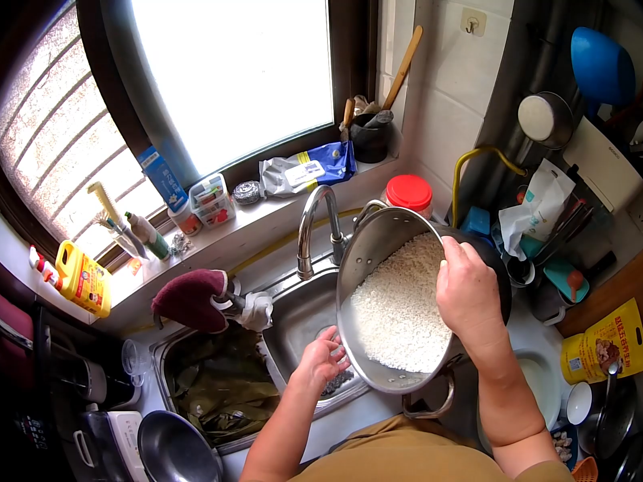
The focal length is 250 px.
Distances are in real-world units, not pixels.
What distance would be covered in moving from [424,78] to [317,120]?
313mm

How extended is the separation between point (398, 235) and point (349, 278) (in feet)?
0.468

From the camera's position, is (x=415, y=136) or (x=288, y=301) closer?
(x=415, y=136)

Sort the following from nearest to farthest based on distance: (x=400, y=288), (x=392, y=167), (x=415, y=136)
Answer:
(x=400, y=288) → (x=415, y=136) → (x=392, y=167)

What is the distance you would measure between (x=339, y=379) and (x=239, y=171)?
635mm

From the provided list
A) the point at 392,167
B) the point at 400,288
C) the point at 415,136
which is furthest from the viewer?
the point at 392,167

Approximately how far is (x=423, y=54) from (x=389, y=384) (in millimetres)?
687

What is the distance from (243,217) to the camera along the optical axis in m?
0.619

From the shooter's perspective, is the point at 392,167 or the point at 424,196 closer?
the point at 424,196

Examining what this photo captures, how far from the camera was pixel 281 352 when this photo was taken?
672 millimetres

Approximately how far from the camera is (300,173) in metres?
0.627

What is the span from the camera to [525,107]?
28.0 centimetres

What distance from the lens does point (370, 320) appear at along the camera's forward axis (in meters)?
0.507

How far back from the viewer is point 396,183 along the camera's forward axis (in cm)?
57.6

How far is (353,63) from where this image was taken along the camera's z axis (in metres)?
0.557

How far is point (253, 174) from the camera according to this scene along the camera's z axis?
0.622m

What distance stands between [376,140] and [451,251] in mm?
460

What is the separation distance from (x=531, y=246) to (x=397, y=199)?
366 millimetres

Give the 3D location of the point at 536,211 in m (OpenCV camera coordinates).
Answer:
(0.469, -0.072, 0.389)

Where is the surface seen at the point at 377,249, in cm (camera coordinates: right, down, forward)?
(12.3, 1.8, 53.6)

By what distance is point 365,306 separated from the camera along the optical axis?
527 mm

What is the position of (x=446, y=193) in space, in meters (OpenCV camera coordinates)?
(0.340, -0.134, 0.610)
